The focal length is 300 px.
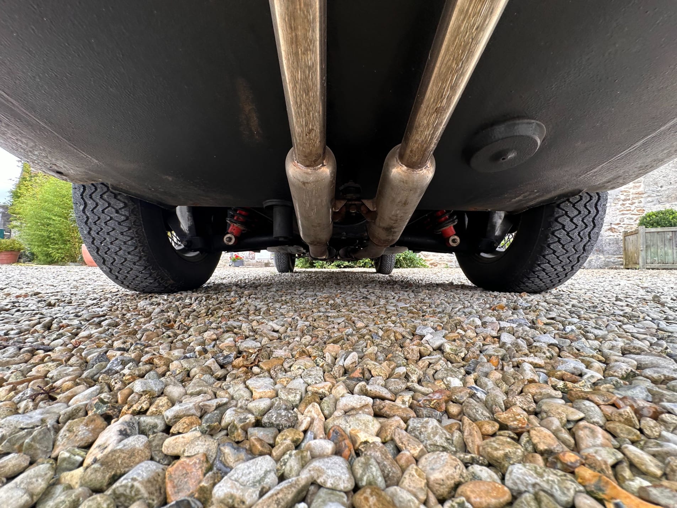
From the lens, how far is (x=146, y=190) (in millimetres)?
1067

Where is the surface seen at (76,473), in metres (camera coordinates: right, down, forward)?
(-0.35, 0.30, 0.40)

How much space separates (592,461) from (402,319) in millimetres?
769

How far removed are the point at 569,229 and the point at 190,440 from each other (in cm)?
173

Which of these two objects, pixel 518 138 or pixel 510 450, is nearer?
pixel 510 450

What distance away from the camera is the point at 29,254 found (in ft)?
26.2

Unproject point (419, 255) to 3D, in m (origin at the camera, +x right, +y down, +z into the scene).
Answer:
(2.17, 0.05, 8.01)

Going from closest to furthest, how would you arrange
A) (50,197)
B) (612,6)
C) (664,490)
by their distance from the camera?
(664,490)
(612,6)
(50,197)

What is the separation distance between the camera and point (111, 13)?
0.47 metres

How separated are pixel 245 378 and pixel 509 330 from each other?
33.9 inches

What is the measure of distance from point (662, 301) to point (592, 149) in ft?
4.77

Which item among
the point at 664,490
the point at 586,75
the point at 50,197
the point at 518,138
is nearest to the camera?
the point at 664,490

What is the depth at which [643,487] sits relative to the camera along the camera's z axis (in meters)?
0.37

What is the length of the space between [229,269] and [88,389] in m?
6.47

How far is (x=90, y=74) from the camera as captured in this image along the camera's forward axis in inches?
22.3

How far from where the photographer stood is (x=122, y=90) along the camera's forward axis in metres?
0.61

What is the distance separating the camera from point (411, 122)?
0.59m

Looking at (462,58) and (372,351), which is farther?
(372,351)

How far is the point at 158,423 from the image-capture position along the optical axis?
505 mm

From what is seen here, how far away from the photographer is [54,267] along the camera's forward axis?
5.85 metres

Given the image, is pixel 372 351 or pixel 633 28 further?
pixel 372 351

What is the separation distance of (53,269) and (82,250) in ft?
6.78

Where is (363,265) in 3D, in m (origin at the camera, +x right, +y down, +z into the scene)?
(0.53, 0.24, 6.48)
